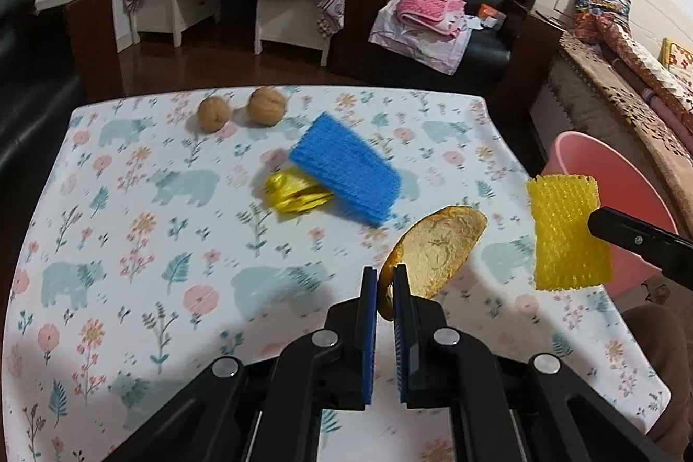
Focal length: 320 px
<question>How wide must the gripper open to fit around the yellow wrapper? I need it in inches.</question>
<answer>1.7 inches</answer>
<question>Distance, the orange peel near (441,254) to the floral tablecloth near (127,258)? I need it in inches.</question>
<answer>8.3 inches</answer>
